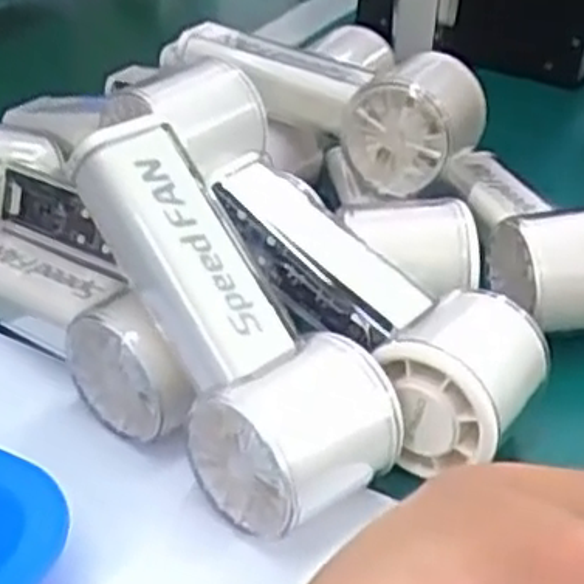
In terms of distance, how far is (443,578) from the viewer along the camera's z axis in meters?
0.18

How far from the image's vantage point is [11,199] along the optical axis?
0.45 m

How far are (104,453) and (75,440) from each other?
0.048 ft

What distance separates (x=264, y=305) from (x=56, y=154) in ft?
0.61

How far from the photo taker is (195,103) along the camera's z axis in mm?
450

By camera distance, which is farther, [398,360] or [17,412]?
[17,412]

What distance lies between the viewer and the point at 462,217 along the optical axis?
1.429 ft

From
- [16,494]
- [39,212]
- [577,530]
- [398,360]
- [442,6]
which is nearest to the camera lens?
[577,530]

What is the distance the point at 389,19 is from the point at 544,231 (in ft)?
1.22

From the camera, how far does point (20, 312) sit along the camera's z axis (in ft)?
1.37

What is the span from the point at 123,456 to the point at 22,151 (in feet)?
0.57

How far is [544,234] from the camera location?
434mm

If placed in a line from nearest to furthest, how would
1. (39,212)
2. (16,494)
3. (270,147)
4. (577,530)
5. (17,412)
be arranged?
1. (577,530)
2. (16,494)
3. (17,412)
4. (39,212)
5. (270,147)

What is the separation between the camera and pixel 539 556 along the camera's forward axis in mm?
169

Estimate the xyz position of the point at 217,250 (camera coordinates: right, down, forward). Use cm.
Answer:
(-2.6, -1.5, 34.9)

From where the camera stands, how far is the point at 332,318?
0.38 metres

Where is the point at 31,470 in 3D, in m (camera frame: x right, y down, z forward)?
(-0.087, 0.060, 0.326)

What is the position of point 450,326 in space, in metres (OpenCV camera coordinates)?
(0.062, 0.013, 0.387)

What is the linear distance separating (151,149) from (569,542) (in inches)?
9.06

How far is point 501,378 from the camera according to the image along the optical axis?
0.38 metres

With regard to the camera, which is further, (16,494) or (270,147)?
(270,147)

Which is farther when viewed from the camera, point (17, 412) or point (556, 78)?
point (556, 78)

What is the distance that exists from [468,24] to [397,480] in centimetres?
42.7
